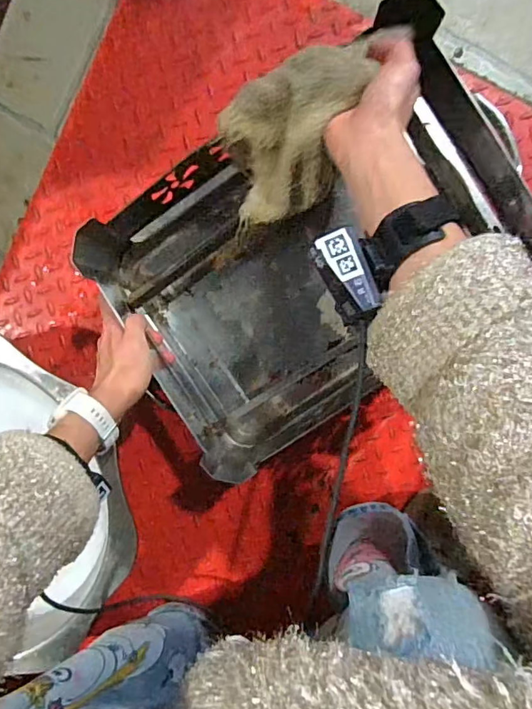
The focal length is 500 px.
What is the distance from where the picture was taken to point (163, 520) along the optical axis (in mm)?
602

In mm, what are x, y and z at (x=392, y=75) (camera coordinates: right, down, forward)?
(95, -210, 396)

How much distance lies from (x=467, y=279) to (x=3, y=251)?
521 mm

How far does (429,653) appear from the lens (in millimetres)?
203

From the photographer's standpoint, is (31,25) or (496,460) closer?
(496,460)

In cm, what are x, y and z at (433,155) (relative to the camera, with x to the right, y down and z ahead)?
(18.2, -21.6, 56.7)

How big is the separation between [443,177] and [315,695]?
536 millimetres

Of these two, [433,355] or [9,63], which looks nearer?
[433,355]

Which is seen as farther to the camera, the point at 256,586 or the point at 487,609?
the point at 256,586

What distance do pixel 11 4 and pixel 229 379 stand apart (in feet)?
1.576

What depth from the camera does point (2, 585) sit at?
0.301 m

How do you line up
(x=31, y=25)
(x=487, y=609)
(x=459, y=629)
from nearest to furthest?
(x=459, y=629) < (x=487, y=609) < (x=31, y=25)

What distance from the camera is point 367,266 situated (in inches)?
14.52

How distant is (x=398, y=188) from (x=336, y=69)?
0.118 meters

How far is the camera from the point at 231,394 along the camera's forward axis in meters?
0.587

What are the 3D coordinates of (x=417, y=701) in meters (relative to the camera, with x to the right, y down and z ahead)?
(0.051, 0.118, 0.163)

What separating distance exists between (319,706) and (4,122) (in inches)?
25.50

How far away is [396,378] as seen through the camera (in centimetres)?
35.0

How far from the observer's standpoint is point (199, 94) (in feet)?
1.890

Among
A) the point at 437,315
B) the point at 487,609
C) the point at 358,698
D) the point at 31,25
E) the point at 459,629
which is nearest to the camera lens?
the point at 358,698

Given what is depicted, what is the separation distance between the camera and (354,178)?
0.397m

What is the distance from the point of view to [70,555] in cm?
37.0

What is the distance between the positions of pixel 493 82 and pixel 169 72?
358 mm
